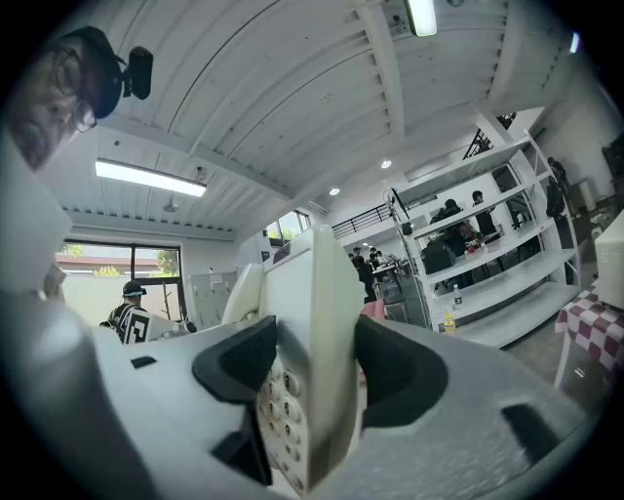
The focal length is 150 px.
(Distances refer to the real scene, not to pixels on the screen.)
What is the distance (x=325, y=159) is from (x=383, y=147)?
85.9cm

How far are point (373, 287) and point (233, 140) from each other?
2.593 meters

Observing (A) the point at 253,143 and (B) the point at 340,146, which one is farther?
(B) the point at 340,146

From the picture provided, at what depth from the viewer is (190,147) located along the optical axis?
1.060m

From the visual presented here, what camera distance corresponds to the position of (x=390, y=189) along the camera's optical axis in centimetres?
123.4

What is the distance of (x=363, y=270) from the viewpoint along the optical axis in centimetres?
236.7

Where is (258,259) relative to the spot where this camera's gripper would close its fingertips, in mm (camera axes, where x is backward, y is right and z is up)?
(-3783, -1471, -294)

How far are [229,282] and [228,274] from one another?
156mm

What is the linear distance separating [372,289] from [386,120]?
247.8cm

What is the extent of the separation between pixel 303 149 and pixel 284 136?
35.4 cm

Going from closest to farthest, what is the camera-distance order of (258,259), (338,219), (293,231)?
(258,259)
(293,231)
(338,219)

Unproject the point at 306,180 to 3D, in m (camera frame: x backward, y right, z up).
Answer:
(-2.325, -0.102, 1.105)

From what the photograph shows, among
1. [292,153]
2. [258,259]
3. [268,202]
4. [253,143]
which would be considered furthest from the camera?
[258,259]

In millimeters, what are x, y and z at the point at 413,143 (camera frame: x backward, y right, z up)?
(-1602, 1446, 1481)

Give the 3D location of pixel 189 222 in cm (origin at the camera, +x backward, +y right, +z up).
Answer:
(-236.5, -240.3, 47.7)

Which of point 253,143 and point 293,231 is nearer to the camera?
point 253,143

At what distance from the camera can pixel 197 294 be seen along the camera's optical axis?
1.996 metres

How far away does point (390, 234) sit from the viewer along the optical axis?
672.7 centimetres

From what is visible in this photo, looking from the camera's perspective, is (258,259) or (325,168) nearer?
(325,168)

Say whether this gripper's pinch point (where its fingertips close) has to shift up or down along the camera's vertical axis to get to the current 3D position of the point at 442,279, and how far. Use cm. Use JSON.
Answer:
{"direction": "down", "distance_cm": 22.3}

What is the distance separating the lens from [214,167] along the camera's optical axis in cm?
136.7

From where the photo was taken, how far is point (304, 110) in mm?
1194

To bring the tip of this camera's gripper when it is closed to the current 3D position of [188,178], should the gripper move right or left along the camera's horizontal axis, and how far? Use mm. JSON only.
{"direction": "left", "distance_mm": 1610}

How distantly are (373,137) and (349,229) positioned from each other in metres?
6.221

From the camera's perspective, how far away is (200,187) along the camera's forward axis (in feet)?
4.312

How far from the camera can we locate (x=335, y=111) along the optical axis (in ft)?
4.159

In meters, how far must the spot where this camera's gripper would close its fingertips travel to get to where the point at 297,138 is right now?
1.969
